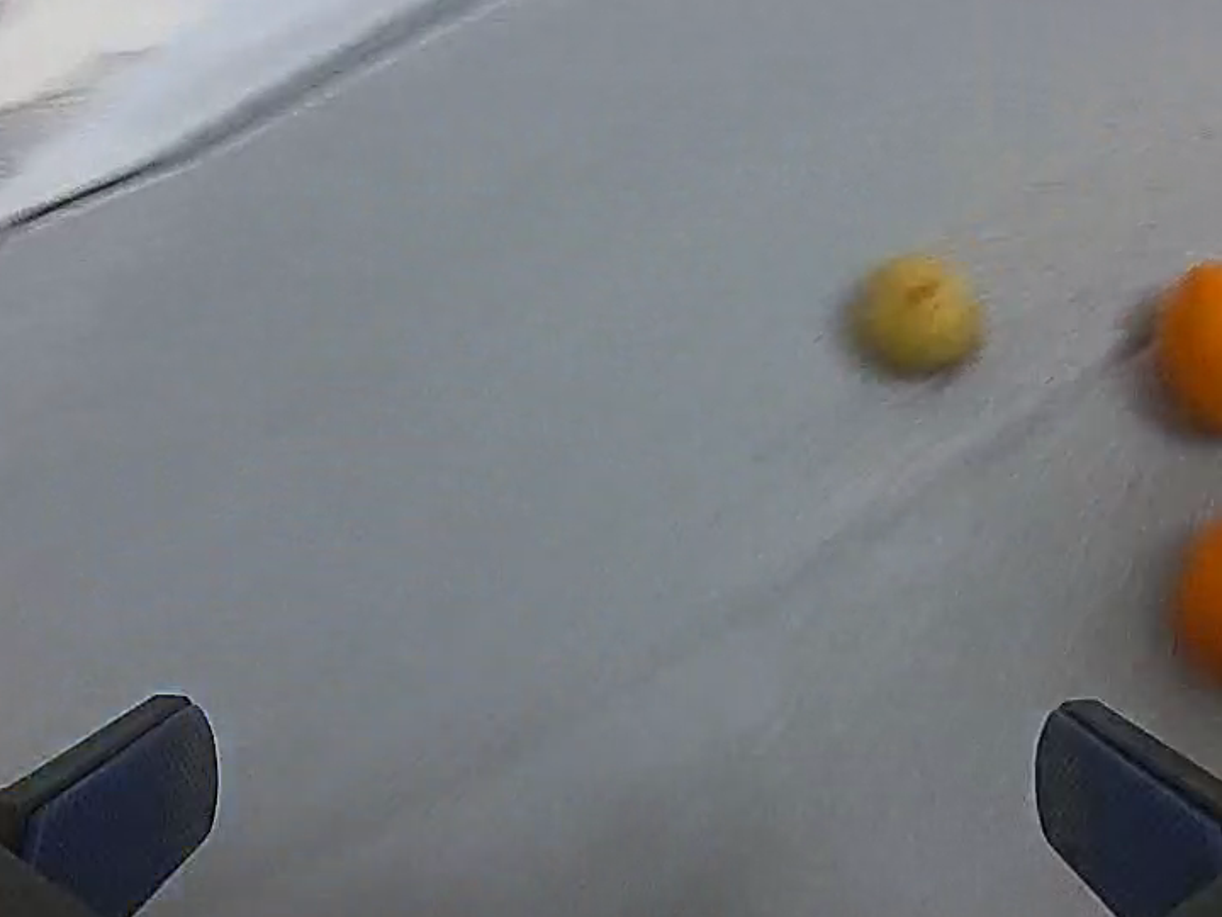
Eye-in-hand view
Operator: To grasp the small yellow fruit near (910, 316), what opening width is needed?
Robot: My estimate is 2.9 cm.
